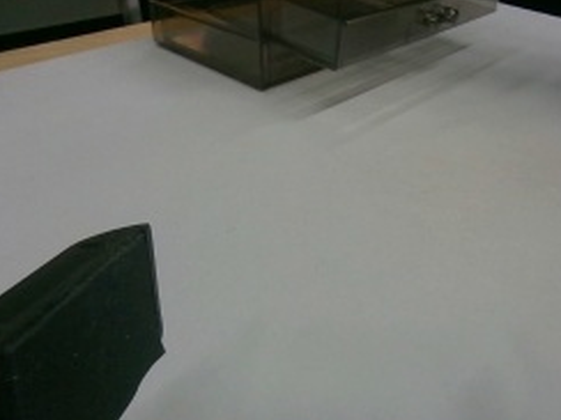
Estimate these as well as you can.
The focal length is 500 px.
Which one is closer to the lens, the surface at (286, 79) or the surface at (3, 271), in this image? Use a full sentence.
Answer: Weighing the surface at (286, 79) against the surface at (3, 271) for camera distance, the nearer is the surface at (3, 271).
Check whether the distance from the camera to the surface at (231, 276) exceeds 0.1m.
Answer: Yes.
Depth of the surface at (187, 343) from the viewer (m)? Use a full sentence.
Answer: The surface at (187, 343) has a depth from the camera of 0.190m.
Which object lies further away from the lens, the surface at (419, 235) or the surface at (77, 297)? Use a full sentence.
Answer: Measured from the camera, the farther of the surface at (419, 235) and the surface at (77, 297) is the surface at (419, 235).
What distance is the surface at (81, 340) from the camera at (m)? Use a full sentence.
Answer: In this image, the depth of the surface at (81, 340) is roughly 0.075m.
